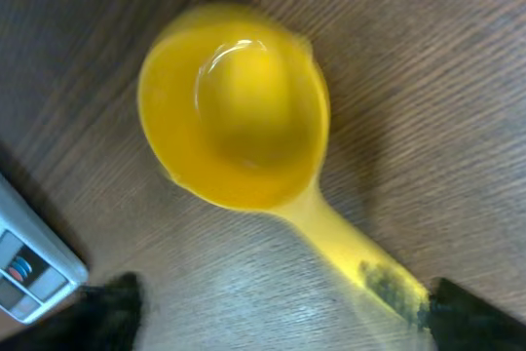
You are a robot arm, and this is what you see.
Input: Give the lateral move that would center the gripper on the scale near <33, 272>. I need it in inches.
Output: Best guess: 7.8 in to the left.
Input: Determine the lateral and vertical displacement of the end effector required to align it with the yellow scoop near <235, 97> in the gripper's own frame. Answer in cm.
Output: In the end effector's frame, pointing the fingers straight at the yellow scoop near <235, 97> calls for a shift of 2.2 cm to the left and 4.7 cm up.
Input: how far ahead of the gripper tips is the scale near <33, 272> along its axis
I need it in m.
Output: Looks like 0.116 m.
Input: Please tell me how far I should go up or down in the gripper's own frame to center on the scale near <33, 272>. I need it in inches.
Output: The TCP, moving up or down in the end effector's frame to center on the scale near <33, 272>, needs to go 3.9 in down.
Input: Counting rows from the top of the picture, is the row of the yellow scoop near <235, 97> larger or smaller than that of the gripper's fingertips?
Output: The row number is smaller for the yellow scoop near <235, 97>.
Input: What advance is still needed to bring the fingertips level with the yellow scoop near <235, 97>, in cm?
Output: Approximately 5.5 cm.
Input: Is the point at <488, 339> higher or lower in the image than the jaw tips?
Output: The point at <488, 339> is lower in the image.
